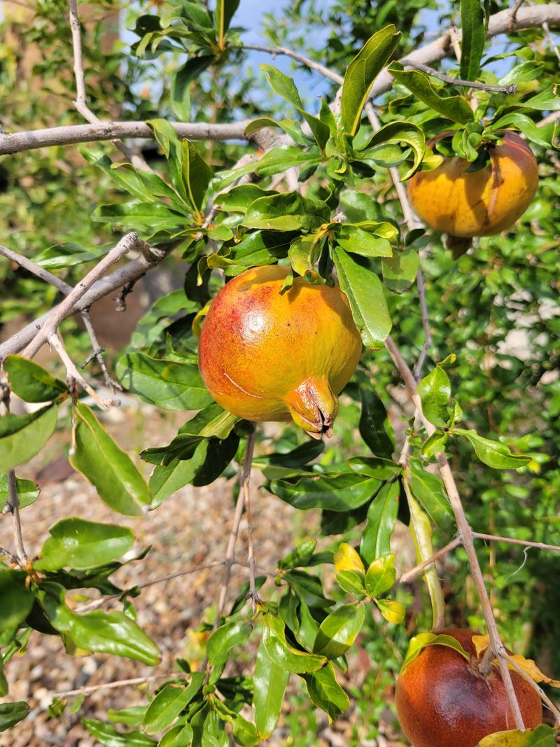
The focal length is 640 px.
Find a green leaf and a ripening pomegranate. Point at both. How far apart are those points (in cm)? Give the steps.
Green leaf: pixel (97, 627), depth ≈ 26.2 cm
Ripening pomegranate: pixel (279, 348), depth ≈ 28.6 cm
Offset in the image plane ≈ 13.7 cm
Depth offset = 28.6 − 26.2 = 2.4 cm
Straight-line distance = √(offset in the image plane² + depth offset²) = √(13.7² + 2.4²) = 13.9 cm
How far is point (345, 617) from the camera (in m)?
0.318
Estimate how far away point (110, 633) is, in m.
0.260
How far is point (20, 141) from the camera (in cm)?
33.2
